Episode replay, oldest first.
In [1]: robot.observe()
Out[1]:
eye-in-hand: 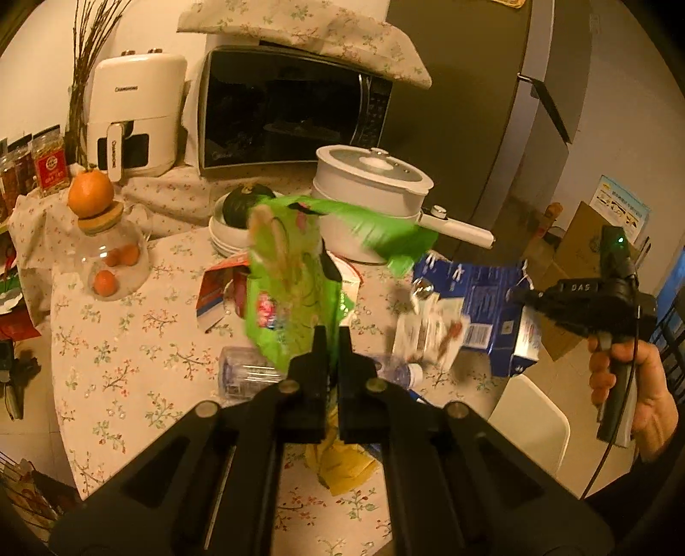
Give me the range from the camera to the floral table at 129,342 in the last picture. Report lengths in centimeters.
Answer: Approximately 26.5 cm.
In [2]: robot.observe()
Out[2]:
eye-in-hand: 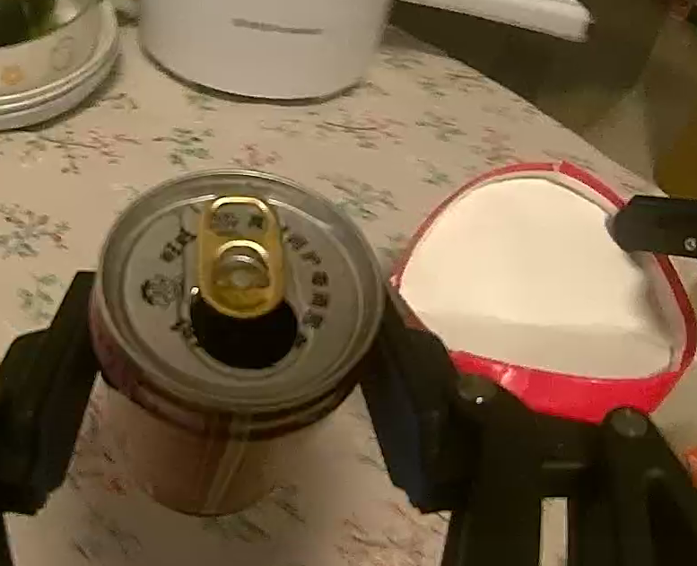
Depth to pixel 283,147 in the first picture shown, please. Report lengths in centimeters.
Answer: Approximately 51.2 cm.
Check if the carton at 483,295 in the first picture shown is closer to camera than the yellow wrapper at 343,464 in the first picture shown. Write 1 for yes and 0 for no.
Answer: 0
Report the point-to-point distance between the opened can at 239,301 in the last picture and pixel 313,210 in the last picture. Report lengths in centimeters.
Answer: Approximately 2.6 cm.
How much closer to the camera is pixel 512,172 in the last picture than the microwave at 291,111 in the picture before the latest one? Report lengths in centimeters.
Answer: 24.6 cm.
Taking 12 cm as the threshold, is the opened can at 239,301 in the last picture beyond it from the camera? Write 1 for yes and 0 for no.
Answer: 0
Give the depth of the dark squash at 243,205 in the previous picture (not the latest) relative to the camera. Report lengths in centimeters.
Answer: Approximately 40.6 cm.
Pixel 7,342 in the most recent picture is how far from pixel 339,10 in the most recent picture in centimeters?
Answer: Approximately 30.5 cm.
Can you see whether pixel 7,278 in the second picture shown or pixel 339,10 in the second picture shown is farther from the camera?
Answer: Pixel 339,10 in the second picture shown.
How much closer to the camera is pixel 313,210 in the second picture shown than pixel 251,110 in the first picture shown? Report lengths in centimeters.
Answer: 31.8 cm.
